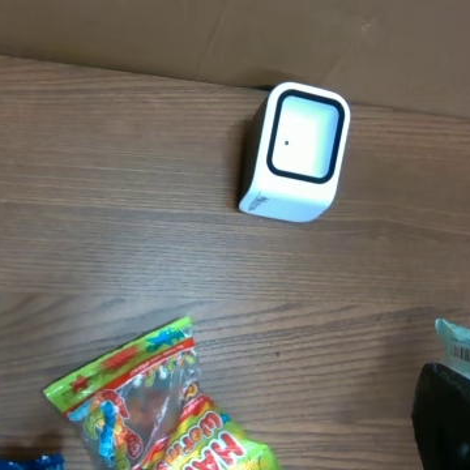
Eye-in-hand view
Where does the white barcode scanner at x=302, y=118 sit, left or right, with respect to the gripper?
right
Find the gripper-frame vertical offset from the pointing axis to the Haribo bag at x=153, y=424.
down by 0.230 metres
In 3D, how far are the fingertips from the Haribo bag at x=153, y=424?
approximately 0.294 metres
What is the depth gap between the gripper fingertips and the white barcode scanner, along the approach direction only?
approximately 0.354 metres
